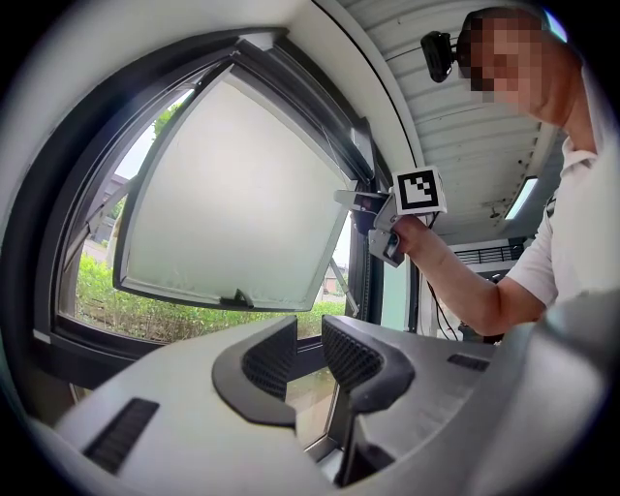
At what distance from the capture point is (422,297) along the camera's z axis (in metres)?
2.266

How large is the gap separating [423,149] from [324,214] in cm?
177.2

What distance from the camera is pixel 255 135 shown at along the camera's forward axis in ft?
1.418

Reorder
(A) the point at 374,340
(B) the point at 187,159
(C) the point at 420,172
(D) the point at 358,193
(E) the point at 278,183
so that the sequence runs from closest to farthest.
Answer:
(A) the point at 374,340, (C) the point at 420,172, (D) the point at 358,193, (B) the point at 187,159, (E) the point at 278,183

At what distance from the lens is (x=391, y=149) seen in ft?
3.998

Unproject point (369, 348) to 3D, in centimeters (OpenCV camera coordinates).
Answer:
(3.0, 5.1, 6.0)

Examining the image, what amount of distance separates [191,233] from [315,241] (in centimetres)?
52.3

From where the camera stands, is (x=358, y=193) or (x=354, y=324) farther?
(x=358, y=193)

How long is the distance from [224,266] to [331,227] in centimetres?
55.2

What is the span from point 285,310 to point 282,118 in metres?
0.819

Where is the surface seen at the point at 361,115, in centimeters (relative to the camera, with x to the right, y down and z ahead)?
(46.3, -112.3, 96.5)

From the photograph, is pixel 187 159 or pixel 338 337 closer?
pixel 338 337

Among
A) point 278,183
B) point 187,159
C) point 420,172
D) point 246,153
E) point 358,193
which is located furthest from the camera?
point 278,183

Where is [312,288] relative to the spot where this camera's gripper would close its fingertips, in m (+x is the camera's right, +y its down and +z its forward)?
(0.015, 0.169, 0.640)

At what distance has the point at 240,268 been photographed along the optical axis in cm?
50.6

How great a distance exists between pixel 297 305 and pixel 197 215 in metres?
0.580

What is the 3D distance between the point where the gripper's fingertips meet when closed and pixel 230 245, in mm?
456

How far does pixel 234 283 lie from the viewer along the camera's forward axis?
19.61 inches

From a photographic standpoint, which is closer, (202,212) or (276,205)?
(202,212)

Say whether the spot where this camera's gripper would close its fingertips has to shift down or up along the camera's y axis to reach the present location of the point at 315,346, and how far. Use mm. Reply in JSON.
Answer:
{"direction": "down", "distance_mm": 194}

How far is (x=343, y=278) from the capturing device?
68.5 cm

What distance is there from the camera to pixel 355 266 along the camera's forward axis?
2.195ft

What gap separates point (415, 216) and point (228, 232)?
0.512 meters

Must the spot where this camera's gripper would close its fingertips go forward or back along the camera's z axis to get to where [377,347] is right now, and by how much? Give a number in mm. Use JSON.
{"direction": "back", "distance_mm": 51}

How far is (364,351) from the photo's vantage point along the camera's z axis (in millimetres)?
62

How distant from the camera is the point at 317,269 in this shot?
76.8 centimetres

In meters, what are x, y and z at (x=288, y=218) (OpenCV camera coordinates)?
(-0.082, -0.115, 0.598)
